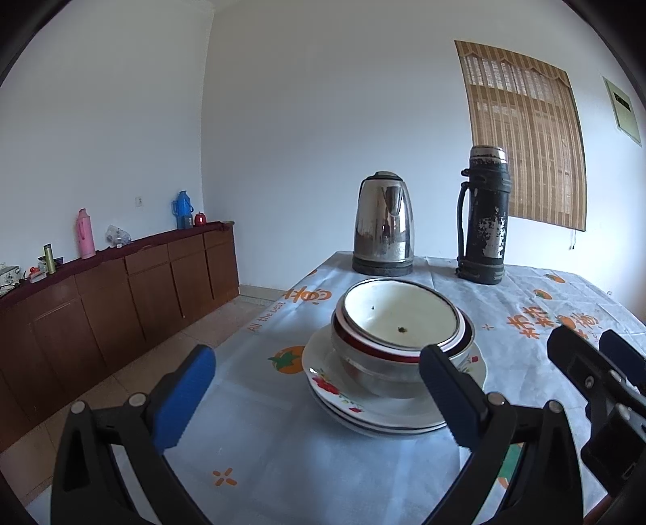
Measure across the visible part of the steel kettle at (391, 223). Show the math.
Real size ≈ 14.4 cm
Endpoints: (355, 221), (413, 225)
Apparent size = √((413 - 355)² + (225 - 221)²) = 58 px
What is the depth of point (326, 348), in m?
0.238
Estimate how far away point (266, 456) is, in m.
0.154
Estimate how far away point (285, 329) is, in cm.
34.9
